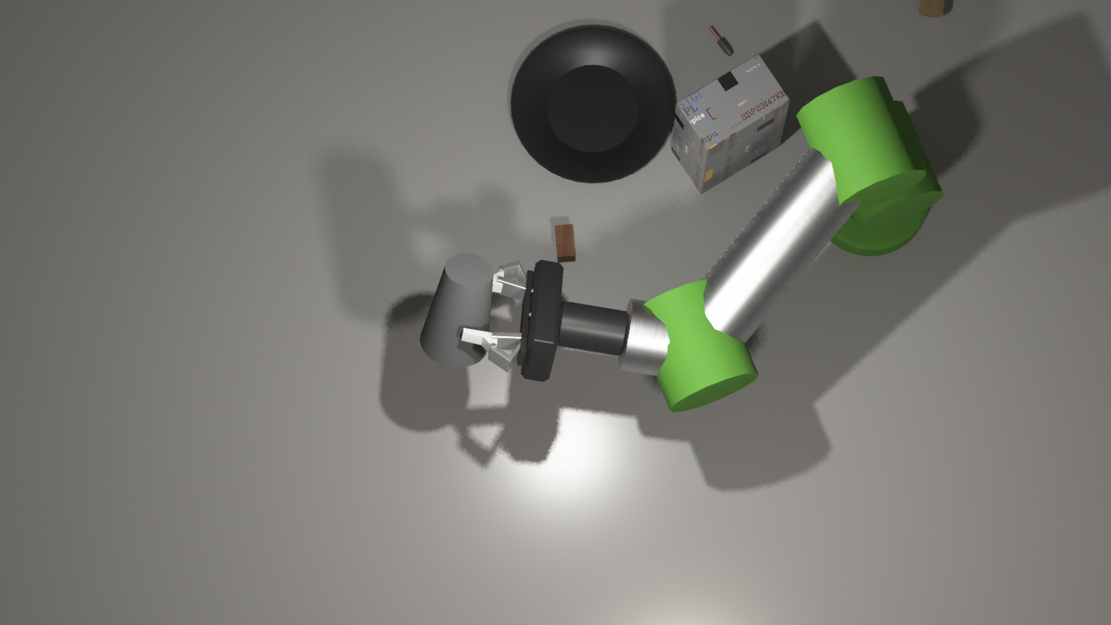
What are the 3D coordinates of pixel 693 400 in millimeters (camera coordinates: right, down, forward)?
(136, 86, 2754)

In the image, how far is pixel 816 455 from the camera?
2919 mm

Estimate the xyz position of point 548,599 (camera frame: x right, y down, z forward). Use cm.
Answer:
(-0.7, 29.5, 288.7)

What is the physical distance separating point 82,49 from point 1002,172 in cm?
99.7

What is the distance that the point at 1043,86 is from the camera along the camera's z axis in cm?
301.1

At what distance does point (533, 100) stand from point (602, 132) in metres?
0.082

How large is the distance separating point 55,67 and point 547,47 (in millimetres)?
532

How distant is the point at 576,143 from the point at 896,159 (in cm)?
43.2

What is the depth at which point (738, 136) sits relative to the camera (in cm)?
285.2

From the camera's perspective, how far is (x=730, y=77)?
2844mm

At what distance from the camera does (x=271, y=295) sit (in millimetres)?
2965

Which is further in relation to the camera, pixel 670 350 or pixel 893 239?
pixel 893 239

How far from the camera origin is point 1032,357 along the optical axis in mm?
2942

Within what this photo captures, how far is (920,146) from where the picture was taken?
283.8 cm

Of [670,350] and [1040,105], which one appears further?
[1040,105]

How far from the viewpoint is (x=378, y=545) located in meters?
2.902

